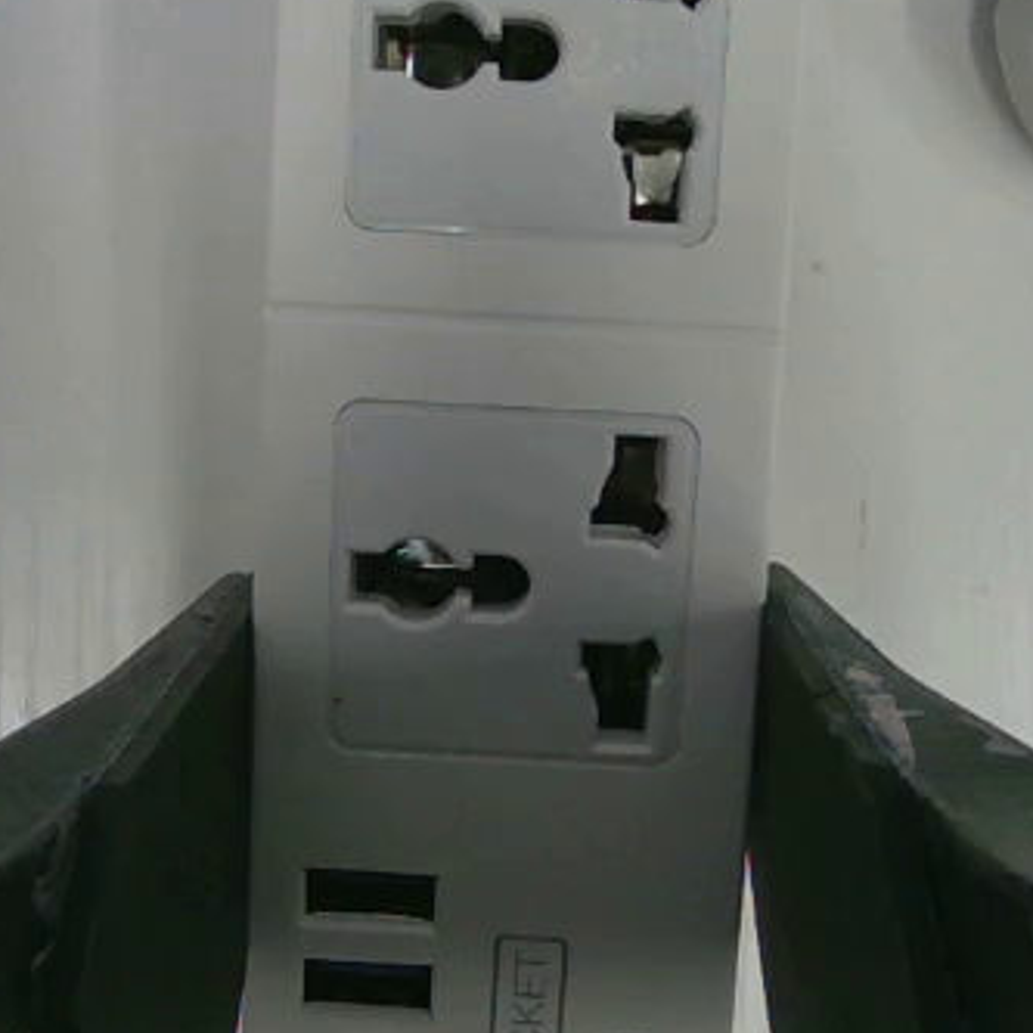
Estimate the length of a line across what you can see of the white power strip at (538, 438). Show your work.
Real span ≈ 4.6 cm
Edge pixels: (265, 428), (770, 448)
Span in pixels = sqrt((770 - 265)^2 + (448 - 428)^2) = 505 px
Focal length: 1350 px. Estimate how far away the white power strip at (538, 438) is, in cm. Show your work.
Distance from the camera = focal length * real span / span in pixels = 1350 * 4.6 / 505 = 12.3 cm
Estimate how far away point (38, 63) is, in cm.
18.9
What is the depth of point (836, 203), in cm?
21.0
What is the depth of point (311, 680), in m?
0.125
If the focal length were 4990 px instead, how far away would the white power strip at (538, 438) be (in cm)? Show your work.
Distance from the camera = focal length * real span / span in pixels = 4990 * 4.6 / 505 = 45.5 cm
